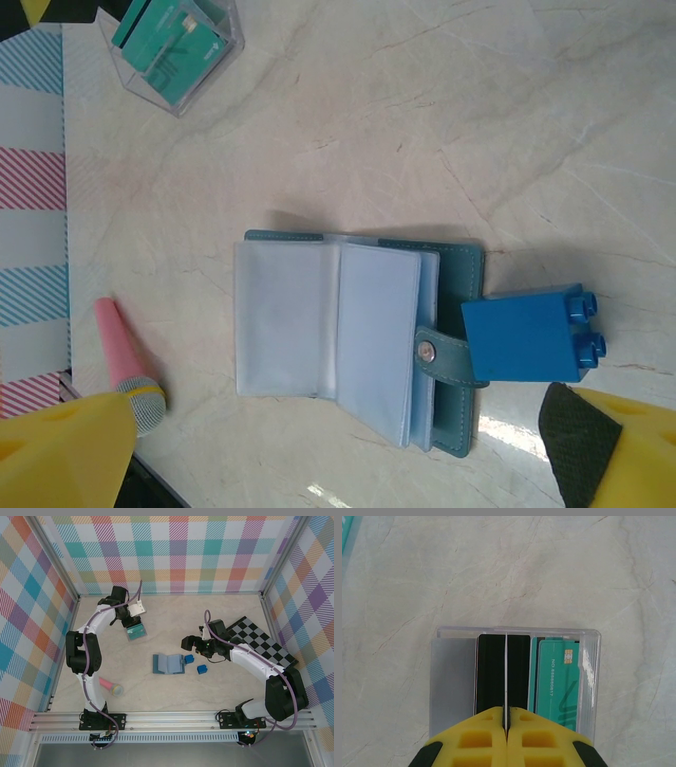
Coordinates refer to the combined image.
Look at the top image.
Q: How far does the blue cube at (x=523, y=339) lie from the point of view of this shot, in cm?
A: approx. 15.3 cm
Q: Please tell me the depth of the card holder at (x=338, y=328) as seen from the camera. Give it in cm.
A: approx. 23.7 cm
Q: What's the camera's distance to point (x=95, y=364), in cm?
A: approx. 55.6 cm
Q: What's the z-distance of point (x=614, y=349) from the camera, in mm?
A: approx. 160 mm
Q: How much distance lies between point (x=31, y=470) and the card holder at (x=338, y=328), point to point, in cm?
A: approx. 18.1 cm
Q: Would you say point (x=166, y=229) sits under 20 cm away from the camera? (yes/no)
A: no
